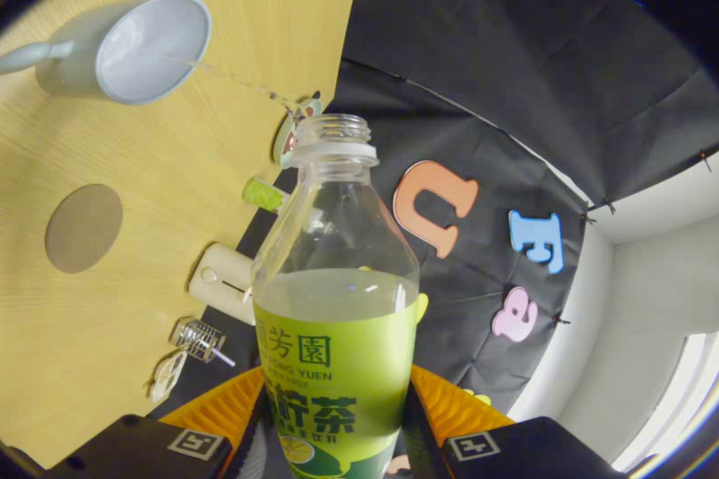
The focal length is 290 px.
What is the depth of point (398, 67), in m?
0.850
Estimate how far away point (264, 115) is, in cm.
53.5
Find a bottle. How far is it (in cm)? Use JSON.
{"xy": [335, 263], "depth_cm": 8.9}
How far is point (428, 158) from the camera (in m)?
0.936
